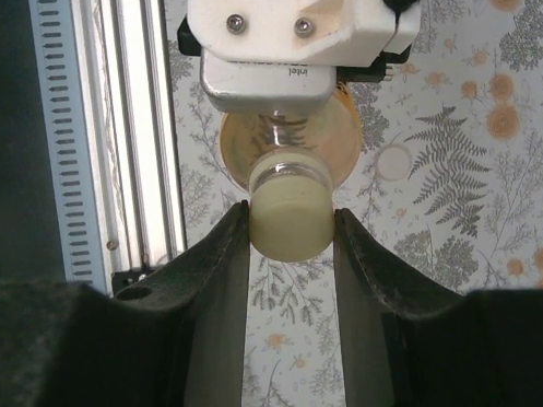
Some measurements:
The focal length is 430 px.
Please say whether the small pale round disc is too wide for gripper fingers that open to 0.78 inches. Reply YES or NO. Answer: YES.
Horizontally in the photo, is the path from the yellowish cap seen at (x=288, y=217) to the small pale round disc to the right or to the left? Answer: right
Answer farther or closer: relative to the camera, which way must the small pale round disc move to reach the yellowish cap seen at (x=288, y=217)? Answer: closer
